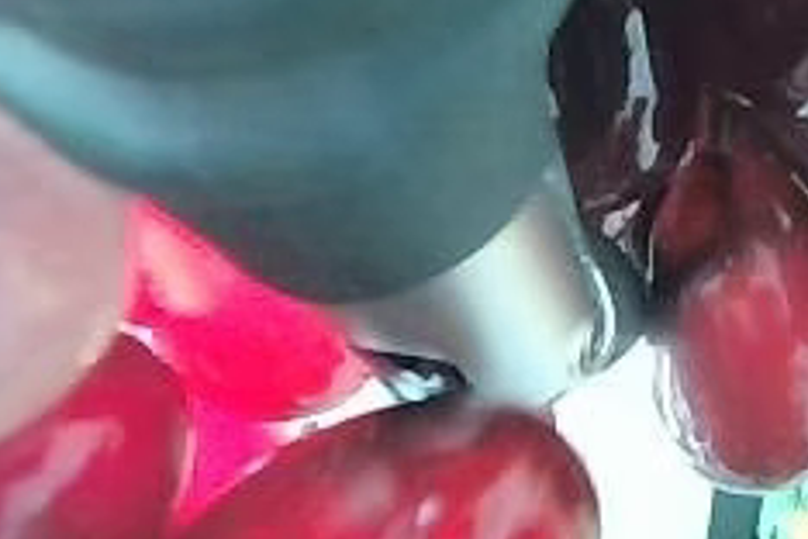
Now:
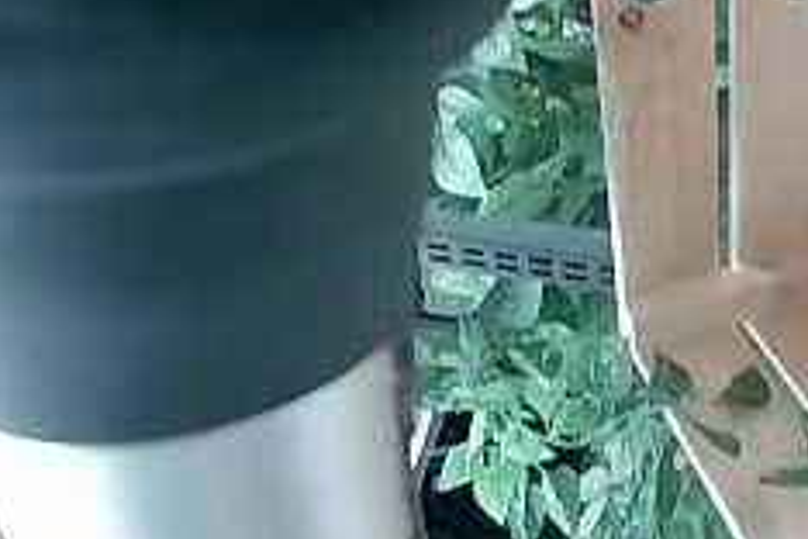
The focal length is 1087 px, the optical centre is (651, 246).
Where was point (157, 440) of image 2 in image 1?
moved
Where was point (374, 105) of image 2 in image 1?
on the gripper
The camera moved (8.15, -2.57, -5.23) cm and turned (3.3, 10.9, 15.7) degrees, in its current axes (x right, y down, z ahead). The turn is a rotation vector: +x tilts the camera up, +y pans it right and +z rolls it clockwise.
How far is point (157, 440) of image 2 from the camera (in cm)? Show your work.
In image 1: it moved, so can't triangulate
Estimated depth ≈ 6.9 cm
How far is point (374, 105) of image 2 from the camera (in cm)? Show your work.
In image 1: it moves with the camera, so can't triangulate
Estimated depth ≈ 6.4 cm
